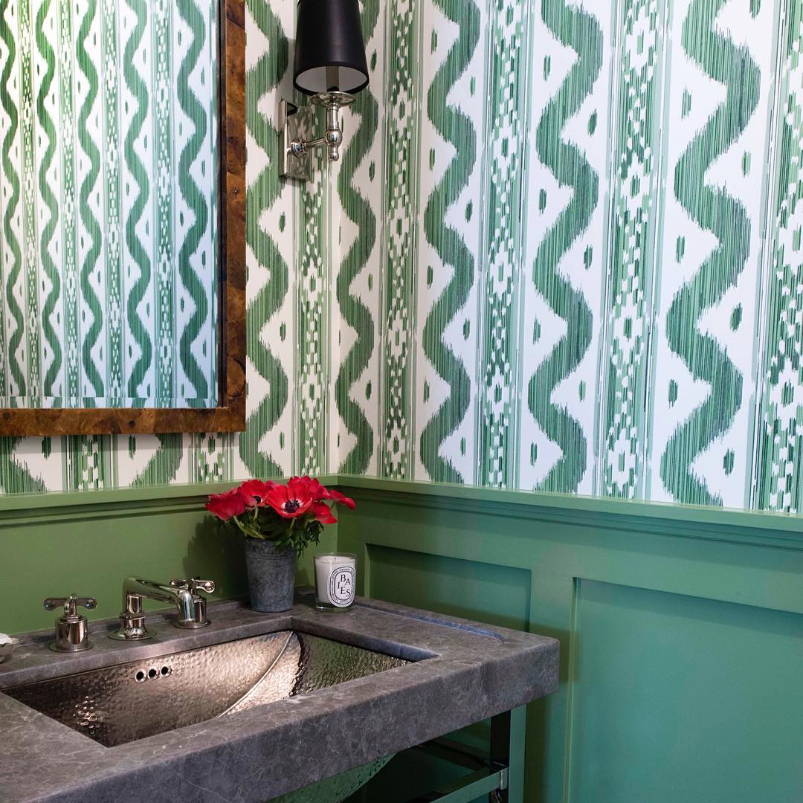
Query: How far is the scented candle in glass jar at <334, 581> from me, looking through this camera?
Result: About 2.04 m.
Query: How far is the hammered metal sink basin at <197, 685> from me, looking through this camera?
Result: About 1.88 m.
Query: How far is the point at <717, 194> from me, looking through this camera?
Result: About 1.82 m.
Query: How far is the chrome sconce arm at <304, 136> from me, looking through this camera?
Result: About 2.21 m.
